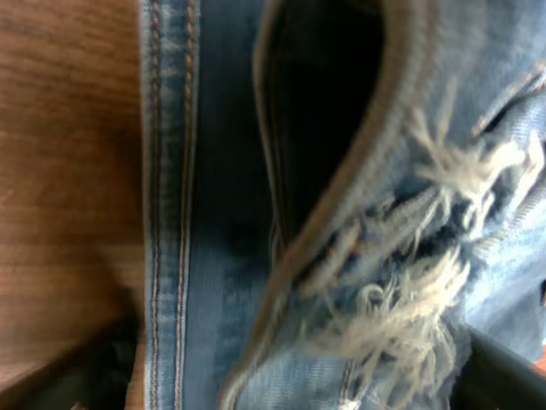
more distant of the spot at pixel (58, 89) / the spot at pixel (238, 170): The spot at pixel (238, 170).
depth reading for the spot at pixel (68, 279): 86 millimetres.
camera range to the spot at pixel (207, 310): 102 millimetres.
the spot at pixel (173, 224) distance from viewpoint: 88 millimetres.
the spot at pixel (178, 186) depth: 85 millimetres.
depth of the spot at pixel (273, 289): 104 millimetres.
